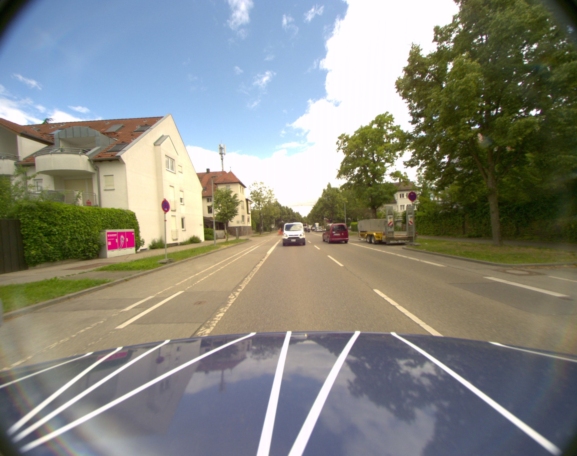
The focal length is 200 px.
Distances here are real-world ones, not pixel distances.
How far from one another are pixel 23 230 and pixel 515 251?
21039 mm

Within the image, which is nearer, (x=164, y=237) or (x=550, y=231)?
(x=550, y=231)

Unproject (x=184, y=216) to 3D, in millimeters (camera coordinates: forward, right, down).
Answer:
(21159, -10961, -1441)

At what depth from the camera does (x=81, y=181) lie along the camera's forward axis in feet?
48.0

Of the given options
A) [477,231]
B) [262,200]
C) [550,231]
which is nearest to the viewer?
[550,231]

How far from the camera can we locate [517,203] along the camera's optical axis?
11.9 meters

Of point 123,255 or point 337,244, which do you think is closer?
point 123,255

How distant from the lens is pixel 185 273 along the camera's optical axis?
806 centimetres

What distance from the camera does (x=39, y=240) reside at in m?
8.51

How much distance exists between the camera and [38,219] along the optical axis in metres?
8.42

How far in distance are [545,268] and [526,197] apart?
8.98 meters

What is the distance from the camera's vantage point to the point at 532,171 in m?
9.94

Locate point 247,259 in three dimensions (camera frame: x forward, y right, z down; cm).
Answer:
(1107, -232, 160)

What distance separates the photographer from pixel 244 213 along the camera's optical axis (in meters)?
43.1

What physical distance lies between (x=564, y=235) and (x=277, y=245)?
17.6 meters

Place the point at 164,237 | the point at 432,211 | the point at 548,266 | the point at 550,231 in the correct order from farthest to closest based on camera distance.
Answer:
the point at 432,211
the point at 164,237
the point at 550,231
the point at 548,266

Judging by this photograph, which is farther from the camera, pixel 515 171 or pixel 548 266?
pixel 515 171

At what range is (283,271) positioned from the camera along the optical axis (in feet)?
25.6

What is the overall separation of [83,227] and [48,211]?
1558mm

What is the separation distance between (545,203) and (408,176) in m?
13.0

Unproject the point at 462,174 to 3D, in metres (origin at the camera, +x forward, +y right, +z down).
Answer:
(10.54, 8.98, -2.90)

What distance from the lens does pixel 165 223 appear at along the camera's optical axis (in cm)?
1727

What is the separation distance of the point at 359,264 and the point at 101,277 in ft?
32.0
